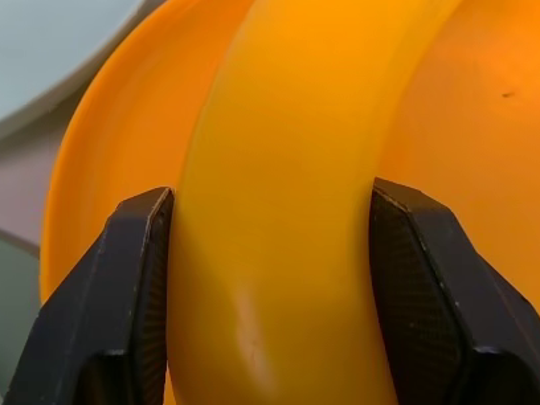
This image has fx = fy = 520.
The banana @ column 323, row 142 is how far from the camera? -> approximately 9 cm
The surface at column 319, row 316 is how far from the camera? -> approximately 8 cm
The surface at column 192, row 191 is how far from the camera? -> approximately 9 cm
